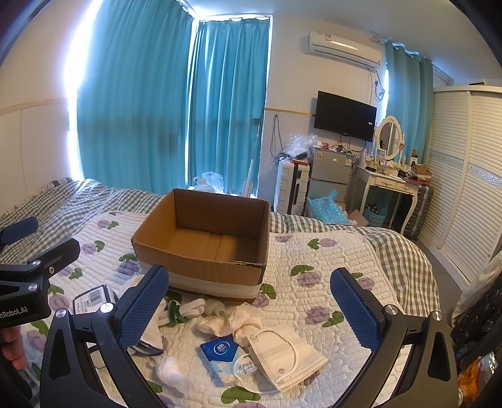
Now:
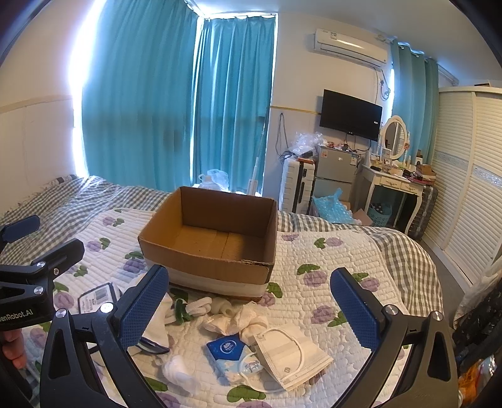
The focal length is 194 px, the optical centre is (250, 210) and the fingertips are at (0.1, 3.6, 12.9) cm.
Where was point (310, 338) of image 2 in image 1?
[304, 339]
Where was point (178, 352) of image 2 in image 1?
[172, 354]
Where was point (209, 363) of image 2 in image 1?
[203, 364]
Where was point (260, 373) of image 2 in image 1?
[254, 374]
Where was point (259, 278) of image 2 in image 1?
[251, 279]
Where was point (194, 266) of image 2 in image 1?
[188, 268]
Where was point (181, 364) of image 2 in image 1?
[175, 366]
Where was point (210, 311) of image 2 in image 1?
[204, 312]
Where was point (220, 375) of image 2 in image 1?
[214, 376]
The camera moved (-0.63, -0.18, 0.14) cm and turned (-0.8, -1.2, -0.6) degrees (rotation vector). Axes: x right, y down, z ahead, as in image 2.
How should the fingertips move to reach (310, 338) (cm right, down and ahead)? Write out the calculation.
Match in image 1: (304, 339)
Lens distortion: too large to triangulate
Estimated depth ≈ 25.1 cm
Right of the camera ≈ 9.6 cm
Down from the camera ≈ 20.5 cm
Offset = (right, down, depth) − fingertips = (9.6, 20.5, 25.1) − (0.1, 3.6, 12.9) = (9.5, 16.9, 12.2) cm
Between the fingers? no
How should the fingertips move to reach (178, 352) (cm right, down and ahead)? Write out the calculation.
Match in image 1: (172, 354)
Lens distortion: too large to triangulate
Estimated depth ≈ 20.9 cm
Right of the camera ≈ -10.4 cm
Down from the camera ≈ 20.5 cm
Offset = (right, down, depth) − fingertips = (-10.4, 20.5, 20.9) − (0.1, 3.6, 12.9) = (-10.5, 16.9, 8.0) cm
Between the fingers? no
